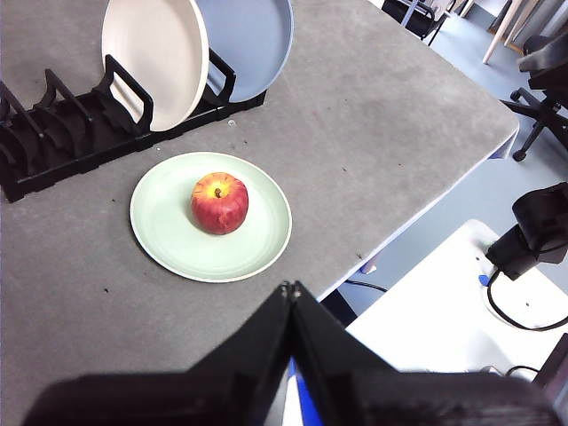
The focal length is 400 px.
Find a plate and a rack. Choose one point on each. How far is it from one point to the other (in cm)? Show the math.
Plate: at (198, 255), depth ≈ 49.0 cm
Rack: at (54, 141), depth ≈ 50.4 cm
Difference across the image ≈ 22.9 cm
Depth difference = 50.4 - 49.0 = 1.4 cm
Total distance = sqrt(difference across the image^2 + depth difference^2) = sqrt(22.9^2 + 1.4^2) = 22.9 cm
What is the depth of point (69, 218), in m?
0.476
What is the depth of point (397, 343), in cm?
50.4
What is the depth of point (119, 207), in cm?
50.2
